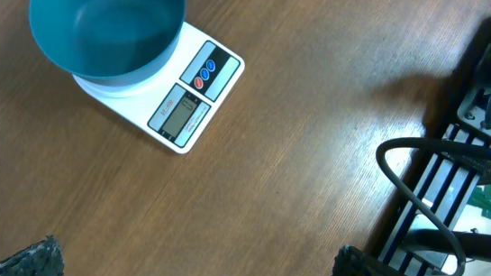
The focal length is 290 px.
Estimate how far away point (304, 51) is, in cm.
41.0
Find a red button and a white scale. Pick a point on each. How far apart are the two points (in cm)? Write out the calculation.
Red button: pixel (199, 83), depth ≈ 38.2 cm
White scale: pixel (169, 104), depth ≈ 37.6 cm
Gap across the image ≈ 4.7 cm
Depth gap = 38.2 - 37.6 = 0.6 cm
Straight-line distance = √(gap across the image² + depth gap²) = √(4.7² + 0.6²) = 4.7 cm
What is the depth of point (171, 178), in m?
0.38
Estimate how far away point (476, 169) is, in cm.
36.2
